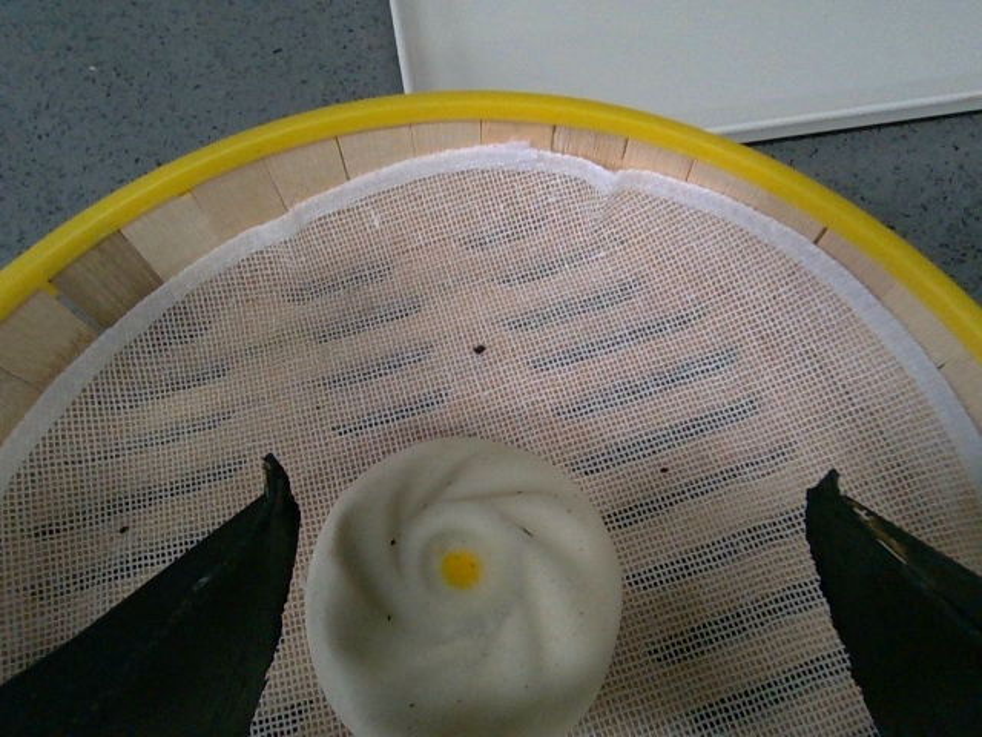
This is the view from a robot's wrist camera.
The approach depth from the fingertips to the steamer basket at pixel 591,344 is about 0.059 meters.
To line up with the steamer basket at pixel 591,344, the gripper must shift right.
